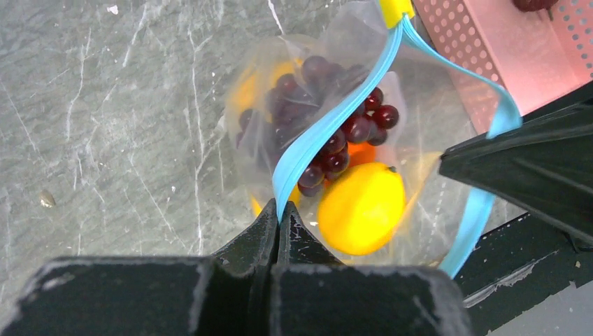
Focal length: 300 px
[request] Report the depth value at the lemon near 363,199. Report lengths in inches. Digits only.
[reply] 9
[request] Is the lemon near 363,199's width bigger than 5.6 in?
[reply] Nope
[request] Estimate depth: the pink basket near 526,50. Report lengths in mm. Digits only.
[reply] 431
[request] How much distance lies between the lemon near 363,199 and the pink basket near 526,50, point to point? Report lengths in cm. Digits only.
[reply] 40
